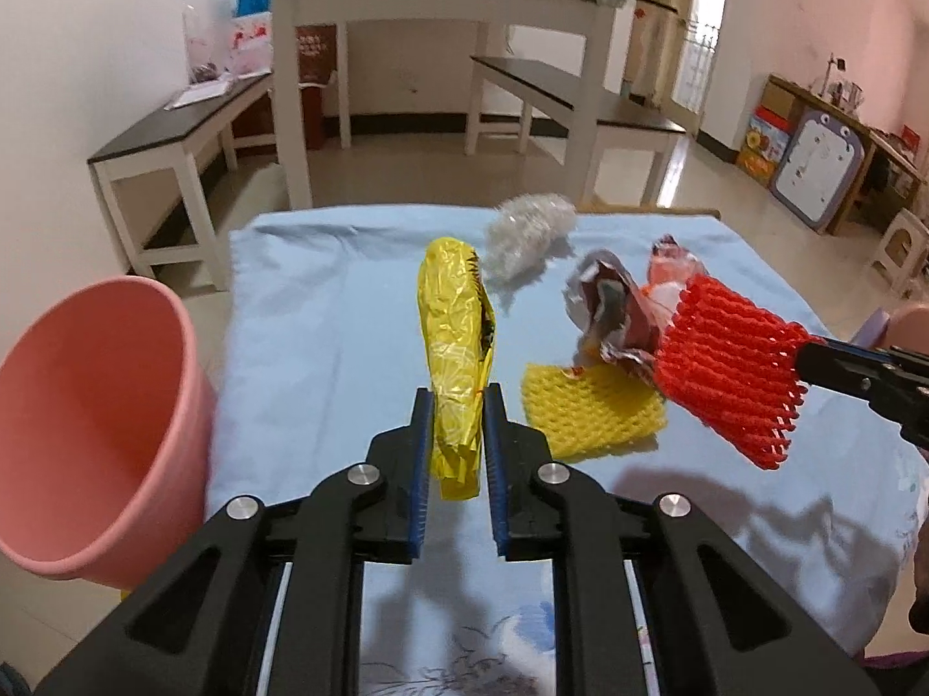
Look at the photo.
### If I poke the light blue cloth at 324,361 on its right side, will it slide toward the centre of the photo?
No.

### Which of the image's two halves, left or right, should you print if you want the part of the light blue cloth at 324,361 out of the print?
Right.

